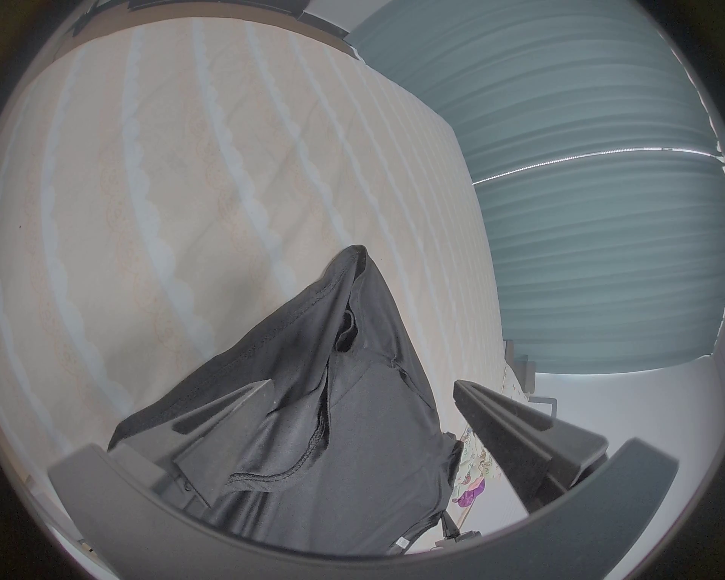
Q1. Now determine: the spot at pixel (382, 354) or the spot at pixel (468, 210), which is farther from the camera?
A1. spot at pixel (468, 210)

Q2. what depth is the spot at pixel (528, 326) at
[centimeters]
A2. 131.0

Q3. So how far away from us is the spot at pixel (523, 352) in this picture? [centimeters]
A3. 144.5

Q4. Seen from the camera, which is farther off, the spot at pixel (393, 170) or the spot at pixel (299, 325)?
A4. spot at pixel (393, 170)

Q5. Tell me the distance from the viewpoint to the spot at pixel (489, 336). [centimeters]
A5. 73.5

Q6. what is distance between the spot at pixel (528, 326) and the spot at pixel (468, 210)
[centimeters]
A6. 132.6

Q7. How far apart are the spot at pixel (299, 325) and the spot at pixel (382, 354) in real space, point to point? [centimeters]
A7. 10.7

